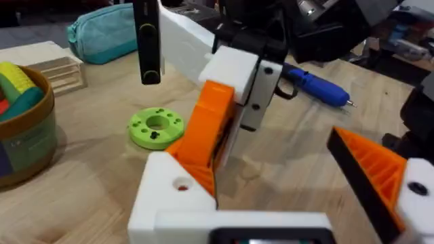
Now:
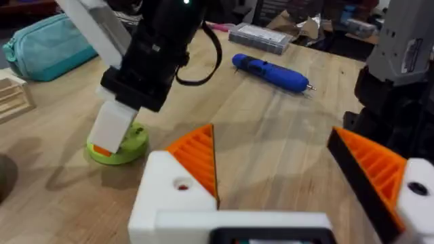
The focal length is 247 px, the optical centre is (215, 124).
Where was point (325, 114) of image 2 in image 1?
[363, 133]
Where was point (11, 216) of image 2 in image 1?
[58, 180]
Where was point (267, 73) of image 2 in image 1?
[307, 83]
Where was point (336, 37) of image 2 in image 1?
[381, 57]
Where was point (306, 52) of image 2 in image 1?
[349, 68]
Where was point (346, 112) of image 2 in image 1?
[386, 134]
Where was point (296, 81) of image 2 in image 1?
[336, 95]
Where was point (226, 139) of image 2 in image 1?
[258, 142]
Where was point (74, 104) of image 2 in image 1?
[121, 89]
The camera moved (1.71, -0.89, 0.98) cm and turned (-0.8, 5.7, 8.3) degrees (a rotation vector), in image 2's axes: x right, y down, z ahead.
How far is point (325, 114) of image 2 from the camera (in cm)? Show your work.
Same point in image 1: (363, 133)
Lens distortion: small
Without the rotation = (363, 133) rotated by (0.8, -5.7, -8.3) degrees = (331, 111)
Shift in x = 331 - 325 = 6 px, too small to triangulate
Depth ≈ 54.1 cm
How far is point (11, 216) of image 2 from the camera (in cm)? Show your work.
Same point in image 1: (58, 180)
Lens distortion: small
Without the rotation = (58, 180) rotated by (0.8, -5.7, -8.3) degrees = (32, 206)
Shift in x = 32 - 11 = 21 px
Pixels from centre = 32 - 215 = -183 px
Depth = (focal length × move right - pixels from centre × move ahead) / shift = (247 × 1.71 - (-183) × 0.98) / 21 = (422.37 - (-179.34)) / 21 = 601.71 / 21 = 28.7 cm
